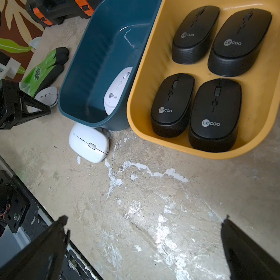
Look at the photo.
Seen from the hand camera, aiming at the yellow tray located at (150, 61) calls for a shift up.
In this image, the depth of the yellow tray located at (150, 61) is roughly 235 millimeters.
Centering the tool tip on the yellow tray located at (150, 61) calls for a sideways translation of 13 millimeters right.
